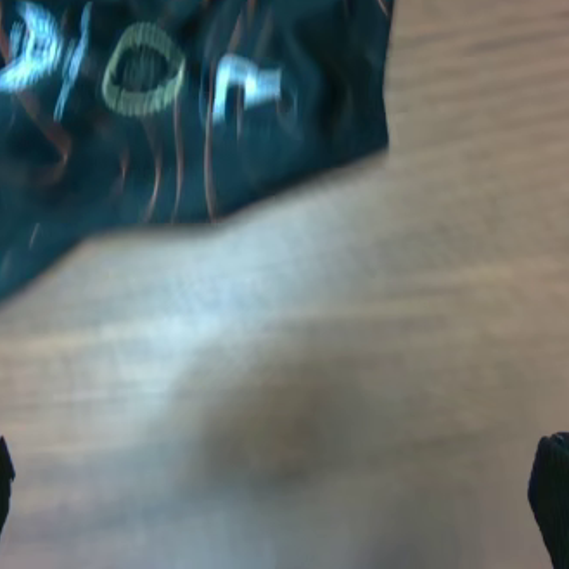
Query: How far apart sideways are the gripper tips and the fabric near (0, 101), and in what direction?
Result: Left: 4.9 in.
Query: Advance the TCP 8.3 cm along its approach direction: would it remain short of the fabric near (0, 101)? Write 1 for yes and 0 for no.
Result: 1
